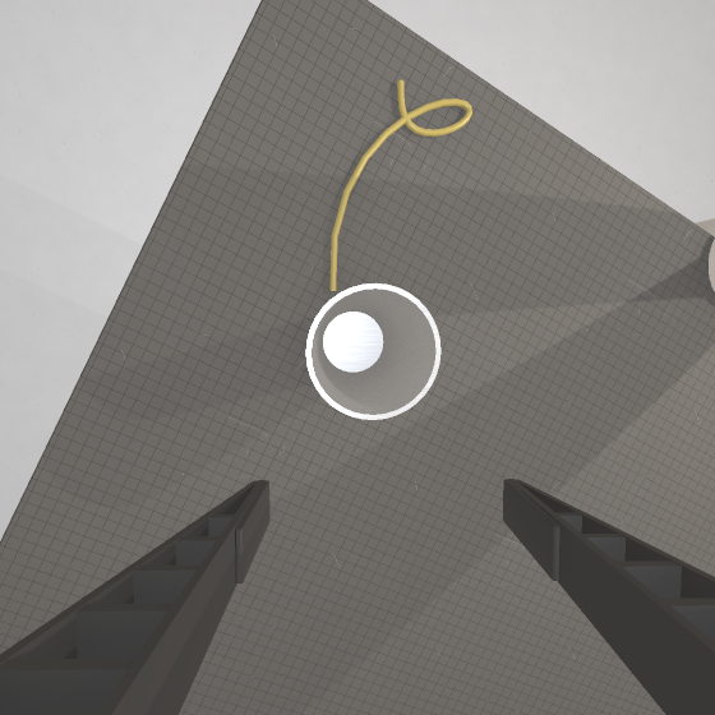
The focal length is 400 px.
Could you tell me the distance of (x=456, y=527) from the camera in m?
0.340

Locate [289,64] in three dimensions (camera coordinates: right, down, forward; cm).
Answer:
(-4.9, -20.9, 28.2)

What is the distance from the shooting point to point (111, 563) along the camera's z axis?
0.988ft

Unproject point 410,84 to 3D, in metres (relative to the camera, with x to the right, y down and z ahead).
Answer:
(0.040, -0.204, 0.296)

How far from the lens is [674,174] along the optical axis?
135.7cm

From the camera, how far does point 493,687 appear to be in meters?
0.363

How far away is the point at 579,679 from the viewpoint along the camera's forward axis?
0.375m

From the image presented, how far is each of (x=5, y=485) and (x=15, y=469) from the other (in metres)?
0.057

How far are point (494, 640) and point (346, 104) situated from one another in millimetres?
466

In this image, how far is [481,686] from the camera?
361mm

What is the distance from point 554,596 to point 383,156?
1.342 feet

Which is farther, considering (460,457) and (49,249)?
(49,249)

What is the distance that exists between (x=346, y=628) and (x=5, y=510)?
4.372 feet

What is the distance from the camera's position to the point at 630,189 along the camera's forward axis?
330 mm

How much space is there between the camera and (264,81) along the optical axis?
0.281 m

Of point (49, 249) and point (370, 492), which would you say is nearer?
point (370, 492)

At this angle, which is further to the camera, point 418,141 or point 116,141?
point 116,141
